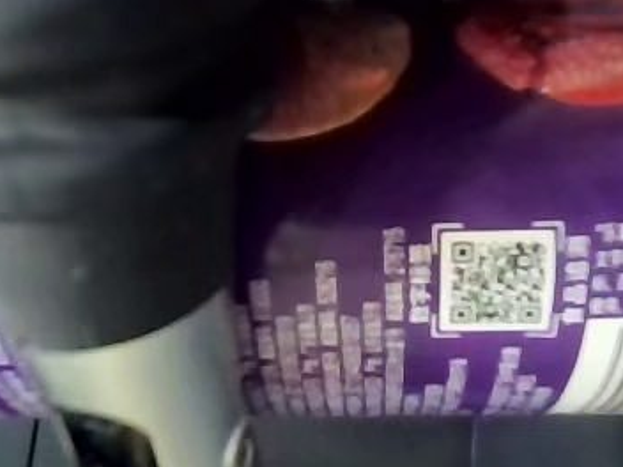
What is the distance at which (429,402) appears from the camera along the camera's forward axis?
0.084 m

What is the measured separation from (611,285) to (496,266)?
0.050ft

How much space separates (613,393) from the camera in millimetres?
83

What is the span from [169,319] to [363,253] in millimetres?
27

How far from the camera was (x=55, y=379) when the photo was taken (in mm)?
67

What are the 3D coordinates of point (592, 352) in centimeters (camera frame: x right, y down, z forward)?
(3.9, 1.6, 7.7)

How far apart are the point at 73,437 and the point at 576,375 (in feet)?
0.230

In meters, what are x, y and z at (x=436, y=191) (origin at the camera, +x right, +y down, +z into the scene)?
(0.016, -0.006, 0.071)

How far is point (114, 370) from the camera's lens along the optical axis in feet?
0.213

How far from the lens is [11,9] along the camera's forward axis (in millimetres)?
43

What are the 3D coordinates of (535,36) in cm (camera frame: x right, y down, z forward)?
(3.3, -2.9, 7.9)

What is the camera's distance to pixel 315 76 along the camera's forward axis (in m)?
0.075

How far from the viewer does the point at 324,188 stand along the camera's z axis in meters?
0.072

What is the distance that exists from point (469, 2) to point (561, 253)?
0.139ft

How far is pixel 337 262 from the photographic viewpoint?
0.239 feet

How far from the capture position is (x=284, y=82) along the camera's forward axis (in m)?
0.074

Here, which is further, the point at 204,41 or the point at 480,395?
the point at 480,395

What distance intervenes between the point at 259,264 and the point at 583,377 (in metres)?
0.049

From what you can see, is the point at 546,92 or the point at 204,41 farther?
the point at 546,92
